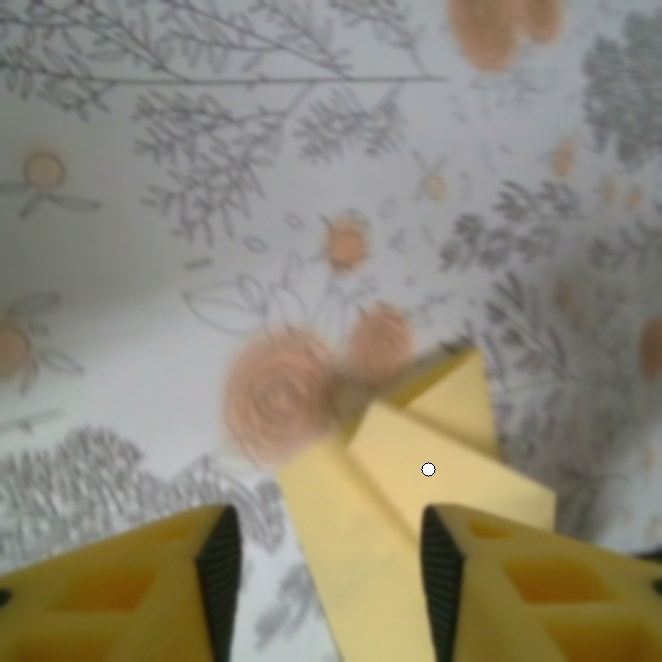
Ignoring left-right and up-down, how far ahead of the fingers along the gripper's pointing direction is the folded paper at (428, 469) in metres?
The remaining forward travel before the fingers are even with the folded paper at (428, 469) is 0.079 meters.

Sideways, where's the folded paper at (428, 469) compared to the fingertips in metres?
Lining my fingers up with the folded paper at (428, 469) takes a sideways move of 0.036 meters right.

